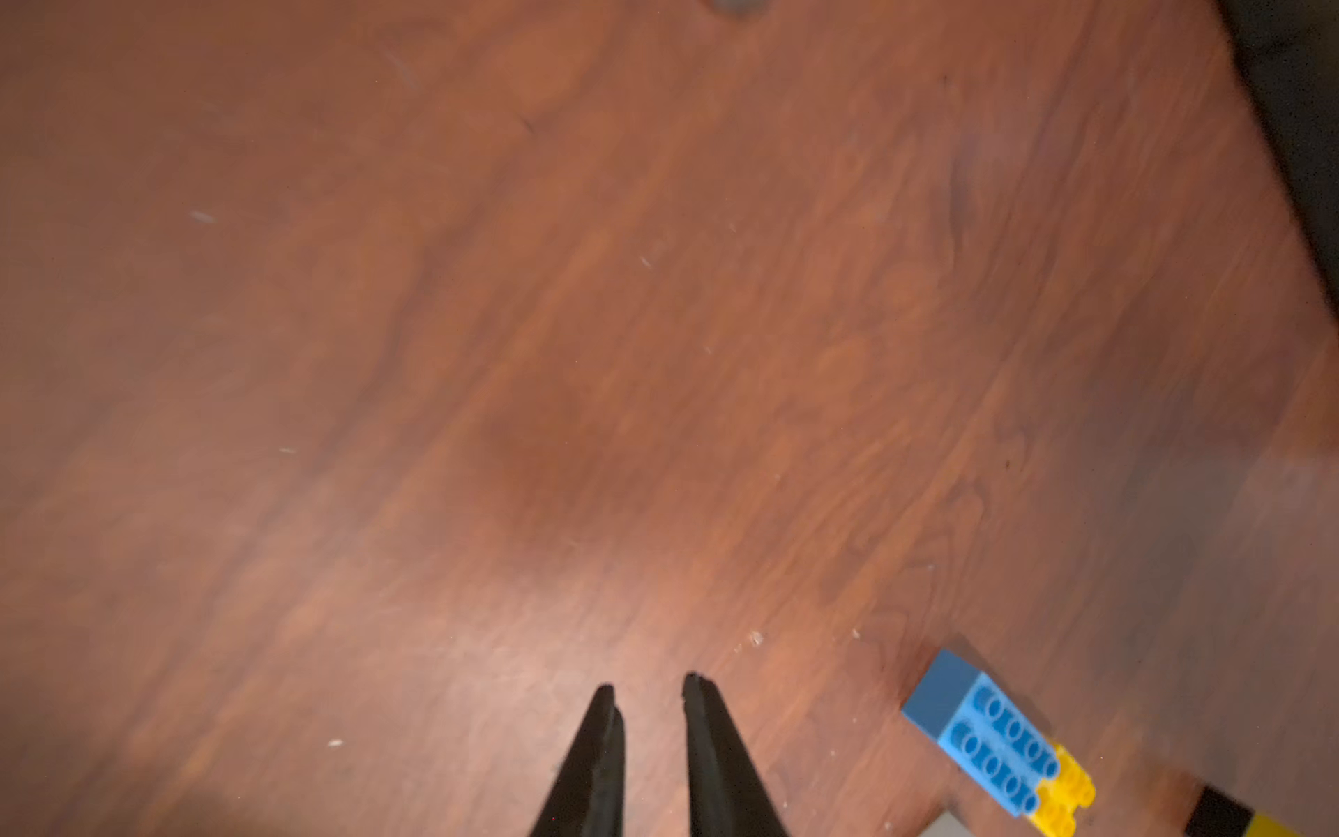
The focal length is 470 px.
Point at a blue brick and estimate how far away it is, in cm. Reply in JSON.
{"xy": [959, 707], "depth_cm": 17.8}
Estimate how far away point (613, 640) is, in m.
0.151
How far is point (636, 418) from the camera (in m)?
0.147
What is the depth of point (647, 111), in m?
0.139
